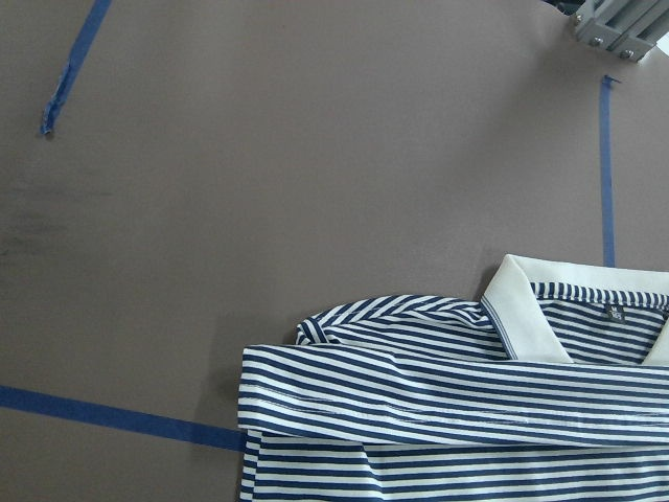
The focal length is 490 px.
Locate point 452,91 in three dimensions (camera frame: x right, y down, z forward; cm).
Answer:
(9.1, -12.7, 38.0)

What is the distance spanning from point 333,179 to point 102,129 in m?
0.149

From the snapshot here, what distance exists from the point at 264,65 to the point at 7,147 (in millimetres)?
171

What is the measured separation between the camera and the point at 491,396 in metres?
0.289

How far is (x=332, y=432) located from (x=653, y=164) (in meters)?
0.352

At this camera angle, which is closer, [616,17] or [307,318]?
[307,318]

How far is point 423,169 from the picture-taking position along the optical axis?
349mm

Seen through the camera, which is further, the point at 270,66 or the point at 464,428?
the point at 270,66

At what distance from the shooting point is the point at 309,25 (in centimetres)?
36.7

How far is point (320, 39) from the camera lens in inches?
14.37

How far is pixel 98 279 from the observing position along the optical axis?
0.895 ft

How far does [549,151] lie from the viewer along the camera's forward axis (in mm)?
384

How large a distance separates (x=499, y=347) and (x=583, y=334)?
0.067 m

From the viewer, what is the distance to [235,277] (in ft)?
0.957

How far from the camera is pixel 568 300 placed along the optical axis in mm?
336

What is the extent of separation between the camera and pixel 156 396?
0.854 ft

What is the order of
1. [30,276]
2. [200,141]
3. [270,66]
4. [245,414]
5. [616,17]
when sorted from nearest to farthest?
[245,414] < [30,276] < [200,141] < [270,66] < [616,17]

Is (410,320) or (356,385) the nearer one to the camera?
(356,385)

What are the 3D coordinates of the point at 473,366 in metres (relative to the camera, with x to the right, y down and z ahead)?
(0.083, 0.068, 0.292)

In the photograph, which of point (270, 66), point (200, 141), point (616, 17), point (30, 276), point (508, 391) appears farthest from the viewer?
point (616, 17)

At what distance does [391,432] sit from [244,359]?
9.0cm

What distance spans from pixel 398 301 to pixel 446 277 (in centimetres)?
4.1

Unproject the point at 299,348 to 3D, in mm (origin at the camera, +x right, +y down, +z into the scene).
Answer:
(-19, 52, 266)
